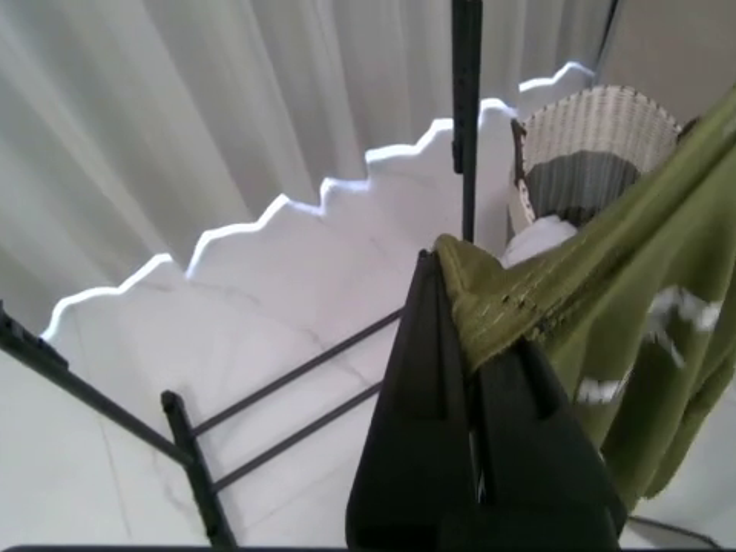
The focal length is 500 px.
Distance from the spot at pixel column 213, row 212 to the spot at pixel column 14, row 381? I need it in cm. No need to be exact. Spell it out.
Answer:
Sixty-four centimetres
How far is the spot at pixel column 25, row 72 from where the picture was taken? I need it in cm. No need to be exact. Spell it out.
Answer:
One hundred two centimetres
From this vantage point, how far off is the spot at pixel column 223, row 456? I need it in cm. No need to be exact. Spell it out.
Answer:
One hundred eleven centimetres
Depth estimate for the spot at pixel column 213, row 212, please. I need it in cm. No need to be exact. Spell it out.
Answer:
One hundred forty-five centimetres
